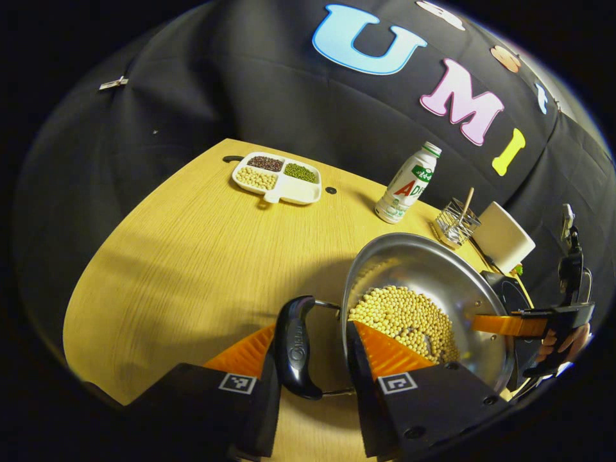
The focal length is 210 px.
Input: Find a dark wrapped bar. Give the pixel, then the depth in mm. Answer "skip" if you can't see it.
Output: skip
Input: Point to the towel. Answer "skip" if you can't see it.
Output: skip
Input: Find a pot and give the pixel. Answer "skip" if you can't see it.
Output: (x=428, y=301)
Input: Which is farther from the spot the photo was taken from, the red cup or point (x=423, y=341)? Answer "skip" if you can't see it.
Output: skip
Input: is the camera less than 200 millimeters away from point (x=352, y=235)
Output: No.
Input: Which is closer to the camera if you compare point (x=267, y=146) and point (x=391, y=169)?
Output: point (x=267, y=146)
